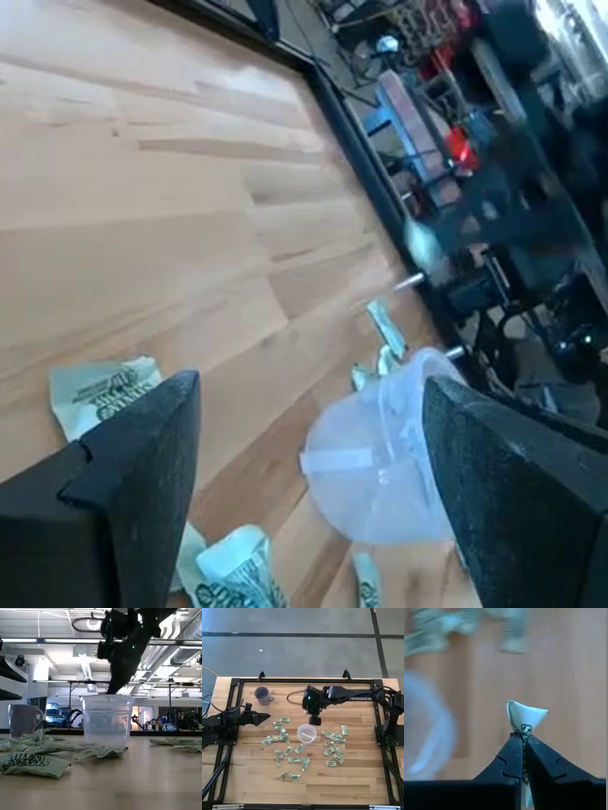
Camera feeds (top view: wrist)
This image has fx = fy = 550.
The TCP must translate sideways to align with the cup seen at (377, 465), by 4.5 centimetres to the right.
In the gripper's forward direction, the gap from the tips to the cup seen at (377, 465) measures 14.3 centimetres.
